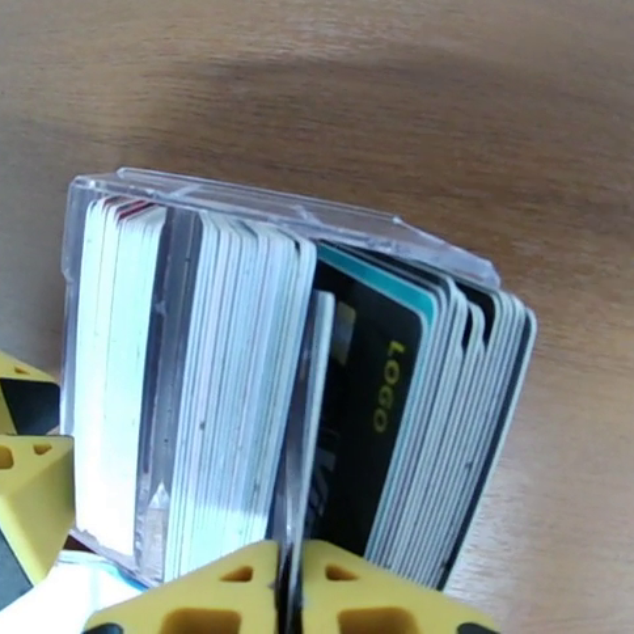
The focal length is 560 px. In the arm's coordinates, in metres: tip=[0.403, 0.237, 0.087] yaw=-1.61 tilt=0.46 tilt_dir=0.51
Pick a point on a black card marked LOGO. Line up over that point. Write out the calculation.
Black card marked LOGO: pixel (379, 415)
Where the gripper would land: (328, 529)
Gap right in the image: about 0.009 m
Gap up in the image: about 0.025 m
Image right, in the arm's axes = (cos(yaw), sin(yaw)) = (cos(-1.61), sin(-1.61)) = (-0.039, -0.999)
Image up, in the arm's axes = (-sin(yaw), cos(yaw)) = (0.999, -0.039)
Move = gap right * image right + gap up * image up = 0.009 * (-0.039, -0.999) + 0.025 * (0.999, -0.039) = (0.025, -0.010) m
New position = tip + move = (0.403, 0.237) + (0.025, -0.010) = (0.428, 0.227) m
Distance to move = sqrt(0.025^2 + (-0.010)^2) = 0.027 m
Lined up to begin with (within 0.02 m)? 0.027 >= 0.02, so no
